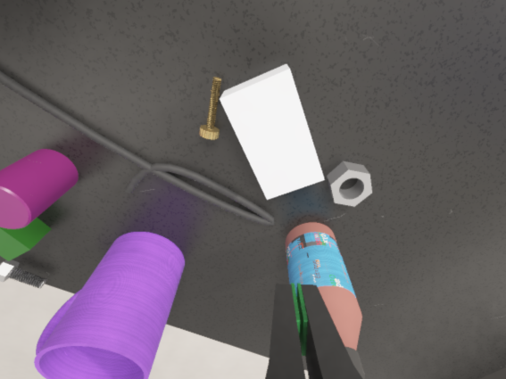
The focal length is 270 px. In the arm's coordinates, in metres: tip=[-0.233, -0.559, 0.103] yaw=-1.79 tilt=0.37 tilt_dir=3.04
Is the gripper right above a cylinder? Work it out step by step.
Cylinder: pixel (28, 188)
Going straight down, the gripper lands at: (278, 168)
Gap right in the picture ≈ -0.169 m
Gap up in the picture ≈ -0.004 m
Picture right, in the arm's axes = (cos(yaw), sin(yaw)) = (cos(-1.79), sin(-1.79)) = (-0.217, -0.976)
Picture up, in the arm's axes = (-sin(yaw), cos(yaw)) = (0.976, -0.217)
Move = gap right × picture right + gap up × picture up = -0.169 × (-0.217, -0.976) + (-0.004) × (0.976, -0.217) = (0.033, 0.166) m
Target = tip + move = (-0.233, -0.559) + (0.033, 0.166) = (-0.200, -0.393) m
Distance to move = √(0.033² + 0.166²) = 0.169 m
Lined up (within 0.02 m)? 0.169 ≥ 0.02, so no
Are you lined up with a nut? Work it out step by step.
Nut: pixel (352, 192)
Going straight down, the gripper lands at: (278, 168)
Gap right in the picture ≈ 0.067 m
Gap up in the picture ≈ -0.031 m
Picture right, in the arm's axes = (cos(yaw), sin(yaw)) = (cos(-1.79), sin(-1.79)) = (-0.217, -0.976)
Picture up, in the arm's axes = (-sin(yaw), cos(yaw)) = (0.976, -0.217)
Move = gap right × picture right + gap up × picture up = 0.067 × (-0.217, -0.976) + (-0.031) × (0.976, -0.217) = (-0.045, -0.059) m
Target = tip + move = (-0.233, -0.559) + (-0.045, -0.059) = (-0.278, -0.618) m
Distance to move = √((-0.045)² + (-0.059)²) = 0.074 m
Lined up (within 0.02 m)? 0.074 ≥ 0.02, so no
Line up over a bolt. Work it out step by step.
Bolt: pixel (212, 110)
Going straight down, the gripper lands at: (278, 168)
Gap right in the picture ≈ -0.048 m
Gap up in the picture ≈ 0.039 m
Picture right, in the arm's axes = (cos(yaw), sin(yaw)) = (cos(-1.79), sin(-1.79)) = (-0.217, -0.976)
Picture up, in the arm's axes = (-sin(yaw), cos(yaw)) = (0.976, -0.217)
Move = gap right × picture right + gap up × picture up = -0.048 × (-0.217, -0.976) + 0.039 × (0.976, -0.217) = (0.048, 0.038) m
Target = tip + move = (-0.233, -0.559) + (0.048, 0.038) = (-0.185, -0.521) m
Distance to move = √(0.048² + 0.038²) = 0.061 m
Lined up already (within 0.02 m)? 0.061 ≥ 0.02, so no
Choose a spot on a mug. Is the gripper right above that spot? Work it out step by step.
Mug: pixel (113, 319)
Going straight down, the gripper lands at: (278, 168)
Gap right in the picture ≈ -0.118 m
Gap up in the picture ≈ -0.084 m
Picture right, in the arm's axes = (cos(yaw), sin(yaw)) = (cos(-1.79), sin(-1.79)) = (-0.217, -0.976)
Picture up, in the arm's axes = (-sin(yaw), cos(yaw)) = (0.976, -0.217)
Move = gap right × picture right + gap up × picture up = -0.118 × (-0.217, -0.976) + (-0.084) × (0.976, -0.217) = (-0.056, 0.133) m
Target = tip + move = (-0.233, -0.559) + (-0.056, 0.133) = (-0.289, -0.426) m
Distance to move = √((-0.056)² + 0.133²) = 0.144 m
Lined up (within 0.02 m)? 0.144 ≥ 0.02, so no
